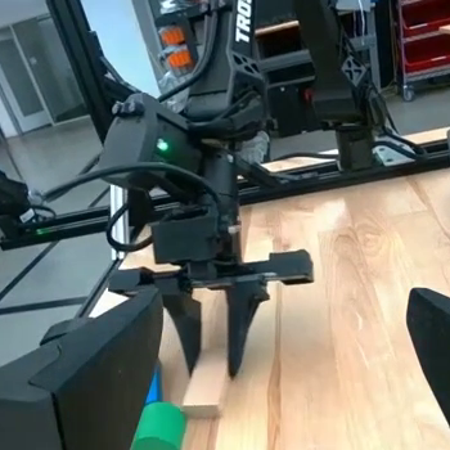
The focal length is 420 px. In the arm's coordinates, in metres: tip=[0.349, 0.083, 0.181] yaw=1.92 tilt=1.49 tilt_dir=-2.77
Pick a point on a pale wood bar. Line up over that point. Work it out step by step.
Pale wood bar: at (207, 386)
Going straight down, the gripper lands: below the picture
Offset right in the picture ≈ -0.091 m
Offset up in the picture ≈ 0.159 m
Picture right, in the arm's axes = (cos(yaw), sin(yaw)) = (cos(1.92), sin(1.92)) = (-0.342, 0.940)
Picture up, in the arm's axes = (-sin(yaw), cos(yaw)) = (-0.940, -0.342)
Move = offset right × picture right + offset up × picture up = -0.091 × (-0.342, 0.940) + 0.159 × (-0.940, -0.342) = (-0.118, -0.140) m
Goal = tip + move = (0.349, 0.083) + (-0.118, -0.140) = (0.231, -0.057) m
Distance to move = √((-0.118)² + (-0.140)²) = 0.183 m
Lined up to begin with (within 0.02 m)? 0.183 ≥ 0.02, so no
